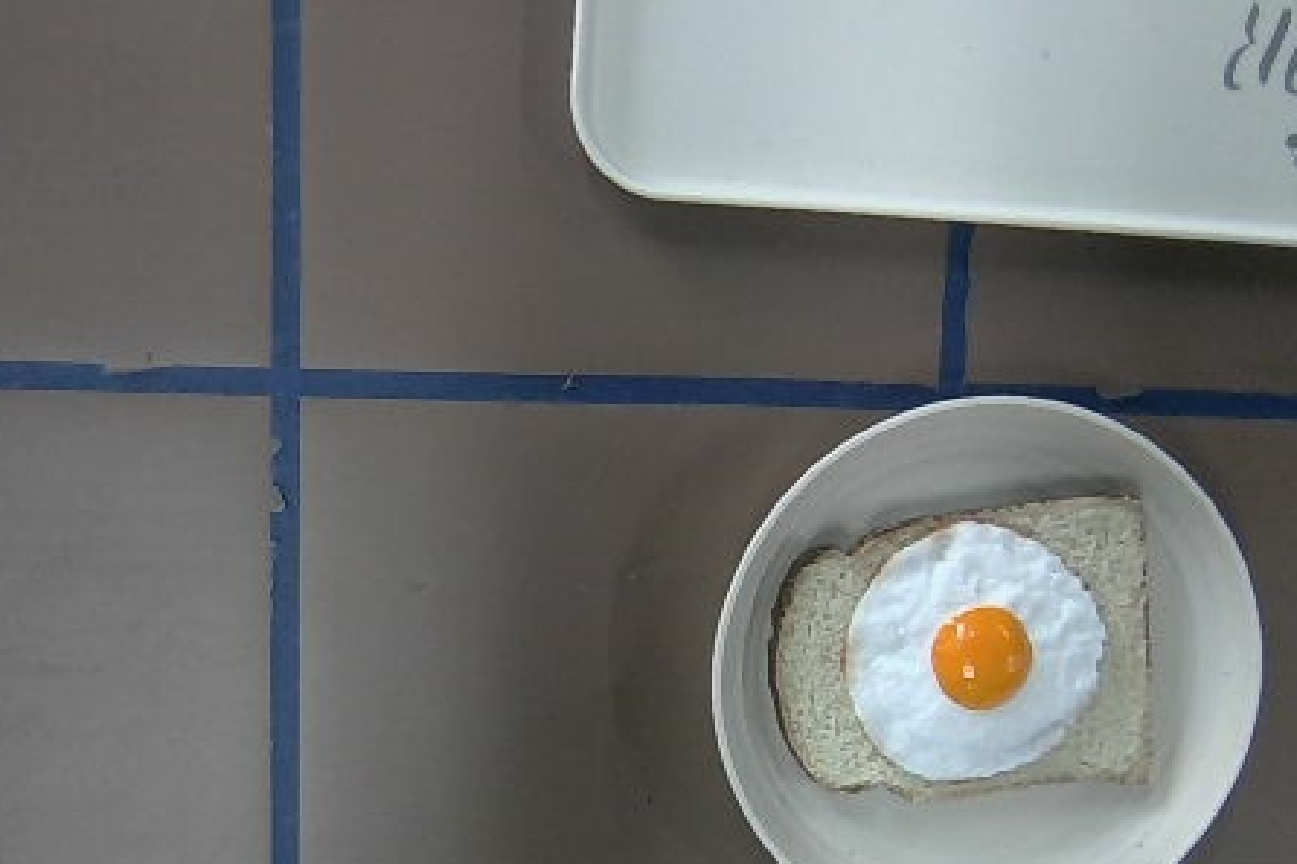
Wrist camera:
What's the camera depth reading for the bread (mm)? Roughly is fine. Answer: 481
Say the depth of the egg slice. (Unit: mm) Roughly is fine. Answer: 473
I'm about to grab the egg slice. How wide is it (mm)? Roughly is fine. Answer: 92
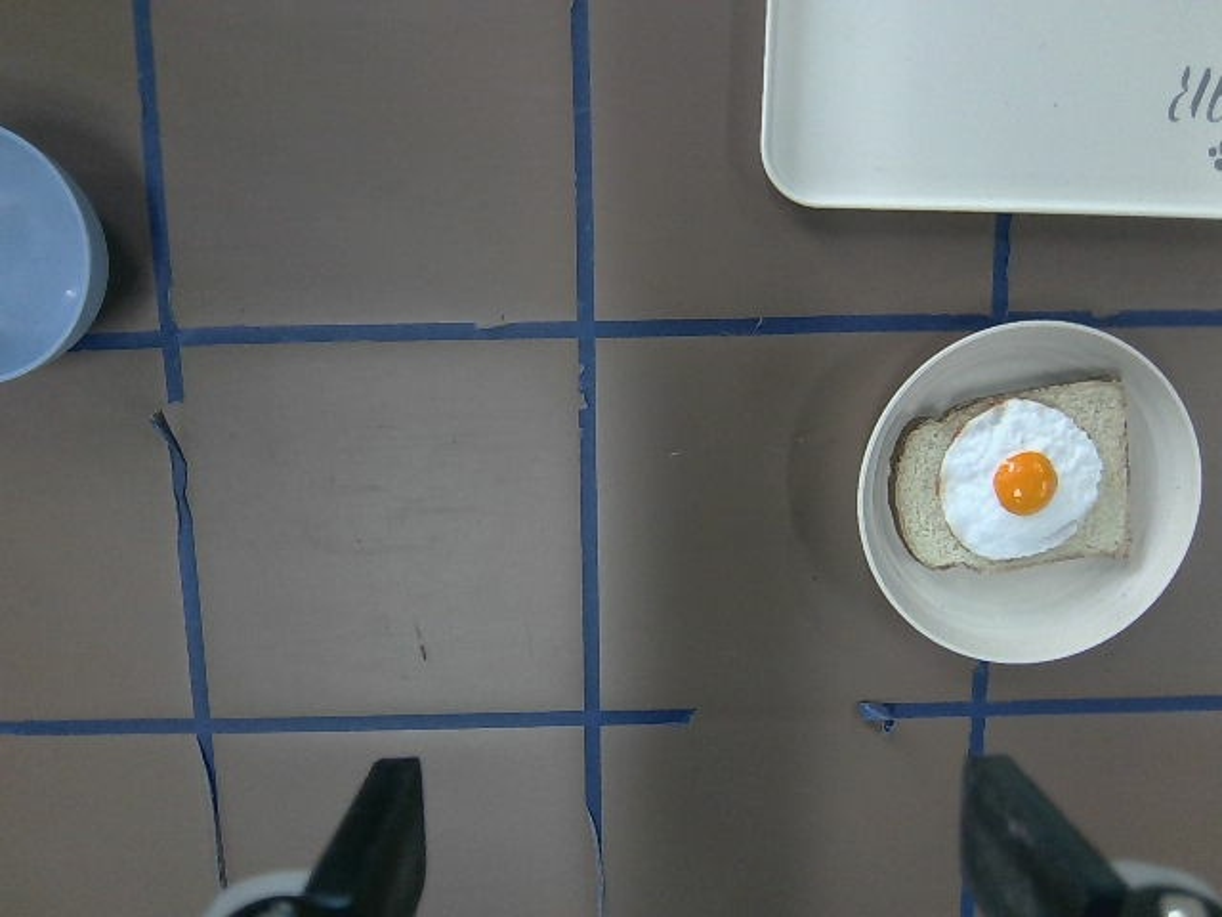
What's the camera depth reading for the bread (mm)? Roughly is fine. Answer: 504
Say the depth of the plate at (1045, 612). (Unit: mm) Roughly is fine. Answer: 533
